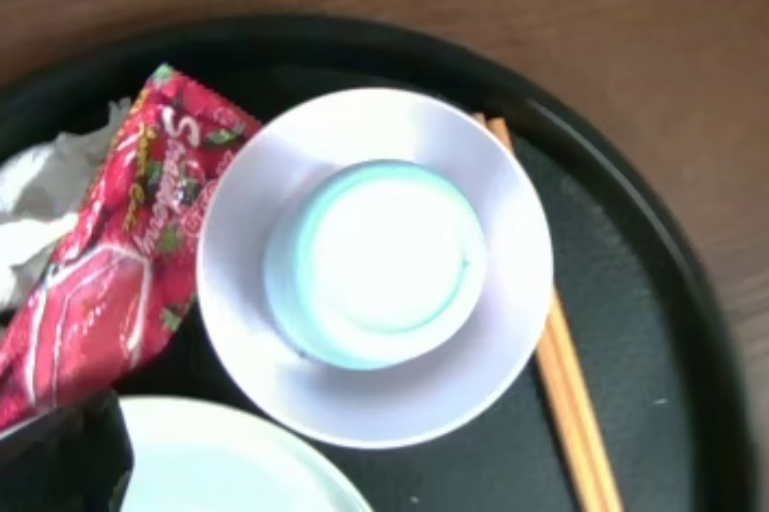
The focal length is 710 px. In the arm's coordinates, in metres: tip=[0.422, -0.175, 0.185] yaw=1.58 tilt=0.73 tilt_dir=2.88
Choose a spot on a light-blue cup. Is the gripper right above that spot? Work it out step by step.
Light-blue cup: pixel (375, 249)
Spot straight below the gripper: (356, 374)
Gap right in the picture ≈ -0.002 m
Gap up in the picture ≈ 0.036 m
Picture right, in the arm's axes = (cos(yaw), sin(yaw)) = (cos(1.58), sin(1.58)) = (-0.009, 1.000)
Picture up, in the arm's axes = (-sin(yaw), cos(yaw)) = (-1.000, -0.009)
Move = gap right × picture right + gap up × picture up = -0.002 × (-0.009, 1.000) + 0.036 × (-1.000, -0.009) = (-0.036, -0.002) m
Goal = tip + move = (0.422, -0.175) + (-0.036, -0.002) = (0.386, -0.177) m
Distance to move = √((-0.036)² + (-0.002)²) = 0.036 m
Lined up (within 0.02 m)? 0.036 ≥ 0.02, so no
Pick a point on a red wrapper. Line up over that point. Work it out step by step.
Red wrapper: pixel (101, 314)
Spot straight below the gripper: (356, 374)
Gap right in the picture ≈ -0.088 m
Gap up in the picture ≈ 0.019 m
Picture right, in the arm's axes = (cos(yaw), sin(yaw)) = (cos(1.58), sin(1.58)) = (-0.009, 1.000)
Picture up, in the arm's axes = (-sin(yaw), cos(yaw)) = (-1.000, -0.009)
Move = gap right × picture right + gap up × picture up = -0.088 × (-0.009, 1.000) + 0.019 × (-1.000, -0.009) = (-0.018, -0.088) m
Goal = tip + move = (0.422, -0.175) + (-0.018, -0.088) = (0.404, -0.263) m
Distance to move = √((-0.018)² + (-0.088)²) = 0.090 m
Already lined up (within 0.02 m)? 0.090 ≥ 0.02, so no
